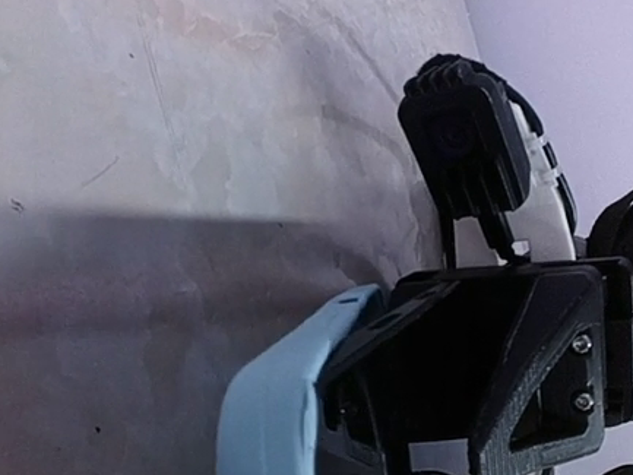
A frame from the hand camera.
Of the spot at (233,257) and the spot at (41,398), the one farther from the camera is the spot at (233,257).
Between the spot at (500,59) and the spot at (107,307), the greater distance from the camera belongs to the spot at (500,59).
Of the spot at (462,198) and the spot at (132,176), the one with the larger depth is the spot at (462,198).
